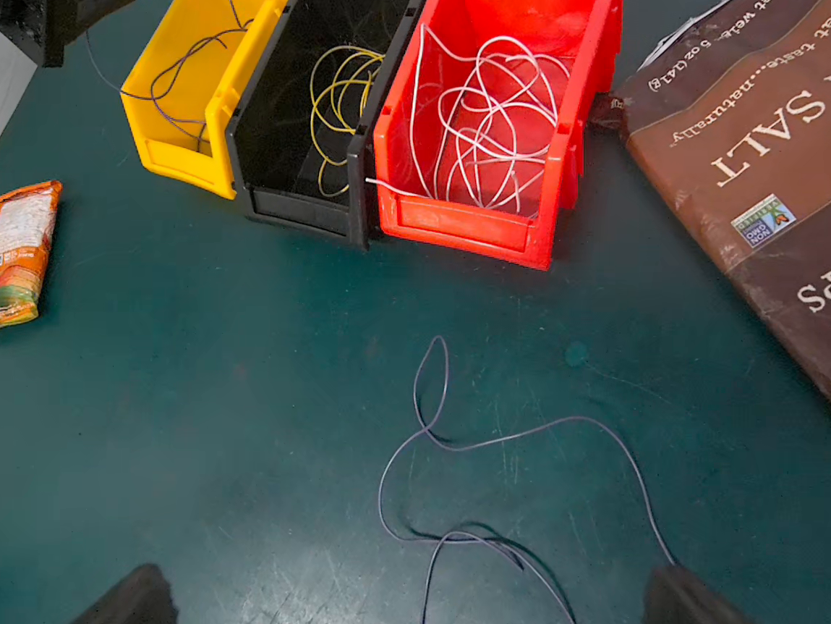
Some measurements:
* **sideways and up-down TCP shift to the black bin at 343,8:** left 2.1 inches; up 4.8 inches
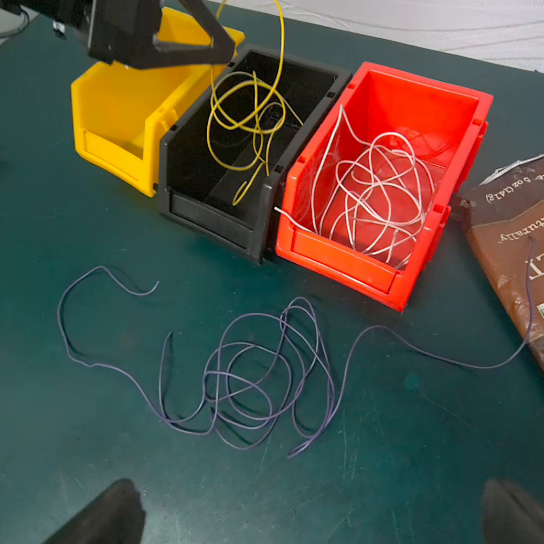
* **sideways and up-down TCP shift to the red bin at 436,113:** right 4.7 inches; up 3.4 inches
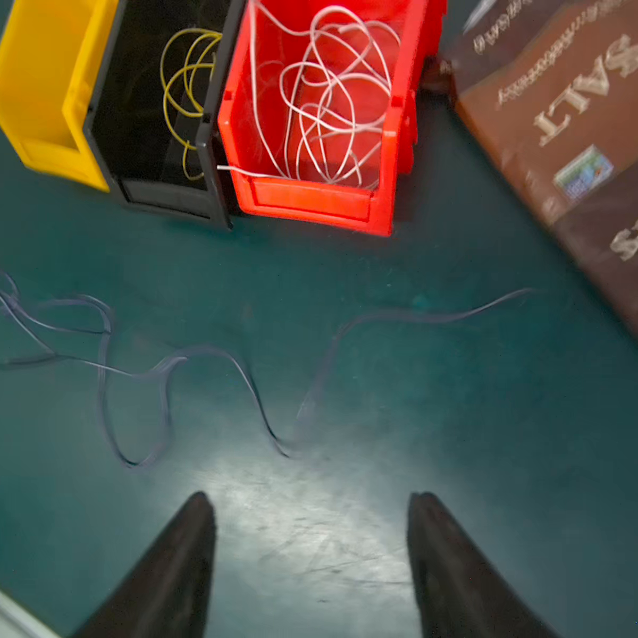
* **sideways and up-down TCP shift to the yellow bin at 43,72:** left 10.2 inches; up 5.0 inches
